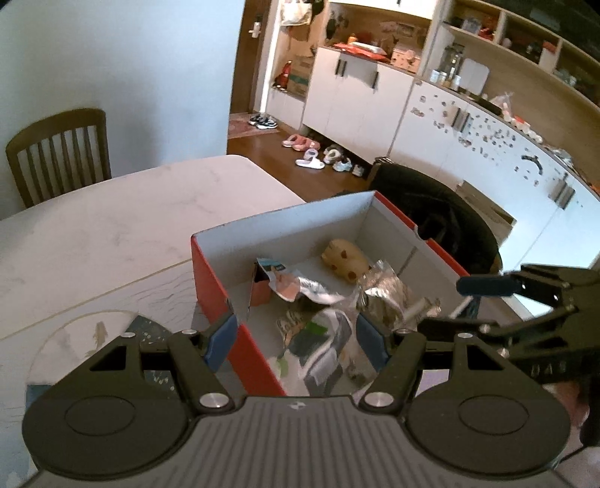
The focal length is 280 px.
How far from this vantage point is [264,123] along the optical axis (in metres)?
2.593

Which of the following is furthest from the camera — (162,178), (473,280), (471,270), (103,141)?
(103,141)

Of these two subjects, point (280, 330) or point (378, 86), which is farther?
point (378, 86)

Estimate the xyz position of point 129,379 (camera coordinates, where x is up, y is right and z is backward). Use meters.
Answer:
(-0.036, -0.047, -0.060)

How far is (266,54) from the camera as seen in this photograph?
2.355 m

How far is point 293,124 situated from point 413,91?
1311 millimetres

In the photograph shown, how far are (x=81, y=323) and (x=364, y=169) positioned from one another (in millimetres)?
2230

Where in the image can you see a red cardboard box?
(216,278)

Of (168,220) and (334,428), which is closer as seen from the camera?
(334,428)

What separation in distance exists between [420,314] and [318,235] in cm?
17.4

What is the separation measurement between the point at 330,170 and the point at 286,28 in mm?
1654

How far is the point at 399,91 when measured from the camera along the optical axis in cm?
163.5

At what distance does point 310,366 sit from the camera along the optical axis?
223 millimetres

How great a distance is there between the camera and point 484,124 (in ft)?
4.244

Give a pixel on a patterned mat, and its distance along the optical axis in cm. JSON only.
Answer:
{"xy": [94, 330], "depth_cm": 25.4}

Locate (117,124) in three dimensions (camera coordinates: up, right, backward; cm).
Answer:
(49.5, -72.7, -84.8)

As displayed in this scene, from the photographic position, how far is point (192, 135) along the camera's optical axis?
3.706 feet

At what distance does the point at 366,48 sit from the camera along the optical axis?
1.671 m

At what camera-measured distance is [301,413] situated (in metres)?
0.058

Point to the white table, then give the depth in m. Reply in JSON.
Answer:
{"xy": [113, 225], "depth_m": 0.379}
